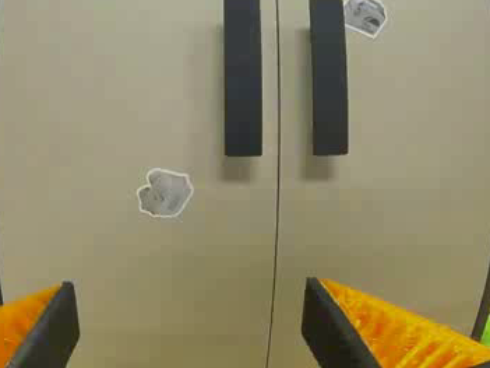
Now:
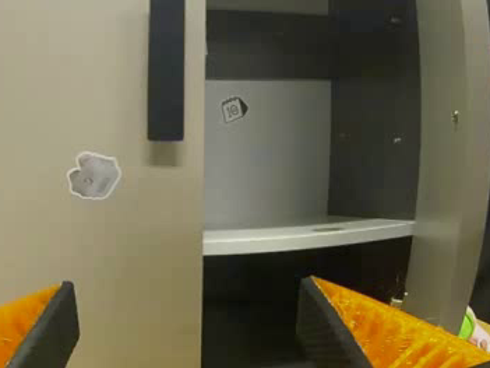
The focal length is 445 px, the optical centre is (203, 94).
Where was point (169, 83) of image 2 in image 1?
[246, 96]
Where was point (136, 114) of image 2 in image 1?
[210, 128]
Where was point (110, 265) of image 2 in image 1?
[177, 283]
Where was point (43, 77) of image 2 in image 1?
[111, 91]
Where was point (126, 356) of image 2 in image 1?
out of view
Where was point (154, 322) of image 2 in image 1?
[221, 339]
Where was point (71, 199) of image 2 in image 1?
[141, 217]
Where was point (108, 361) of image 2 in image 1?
out of view
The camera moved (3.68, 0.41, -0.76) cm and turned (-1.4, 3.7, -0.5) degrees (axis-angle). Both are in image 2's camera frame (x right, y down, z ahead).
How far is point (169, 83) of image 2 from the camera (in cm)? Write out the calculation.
Same point in image 1: (246, 96)
Lens distortion: small
Corrected for the turn = (246, 96) rotated by (1.4, -3.7, 0.5) degrees = (217, 85)
Shift in x = 217 - 169 = 48 px
Pixels from centre = 217 - 203 = 14 px
Depth = (focal length * move right - pixels from centre * move ahead) / shift = (445 * 3.68 - 14 * (-0.76)) / 48 = (1637.6 - (-10.64)) / 48 = 1648.24 / 48 = 34.3 cm
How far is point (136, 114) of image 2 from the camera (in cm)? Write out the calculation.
Same point in image 1: (210, 128)
Lens distortion: small
Corrected for the turn = (210, 128) rotated by (1.4, -3.7, 0.5) degrees = (181, 117)
Shift in x = 181 - 136 = 45 px
Pixels from centre = 181 - 203 = -22 px
Depth = (focal length * move right - pixels from centre * move ahead) / shift = (445 * 3.68 - (-22) * (-0.76)) / 45 = (1637.6 - 16.72) / 45 = 1620.88 / 45 = 36.0 cm
